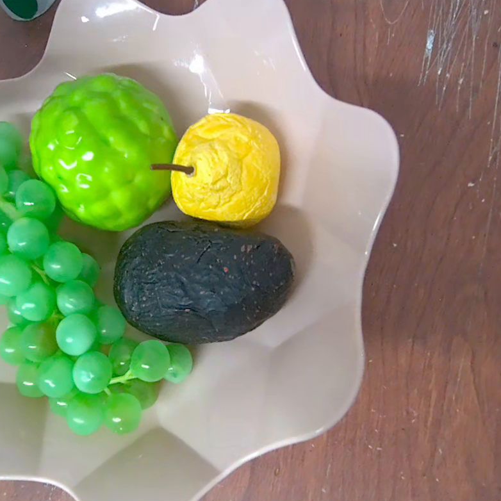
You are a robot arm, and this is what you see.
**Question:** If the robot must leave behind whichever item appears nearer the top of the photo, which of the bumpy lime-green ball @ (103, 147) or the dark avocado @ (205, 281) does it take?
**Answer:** the dark avocado

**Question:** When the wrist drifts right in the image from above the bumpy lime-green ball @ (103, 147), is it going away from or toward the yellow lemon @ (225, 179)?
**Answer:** toward

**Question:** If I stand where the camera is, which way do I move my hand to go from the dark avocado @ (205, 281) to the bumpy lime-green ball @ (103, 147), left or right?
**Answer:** left

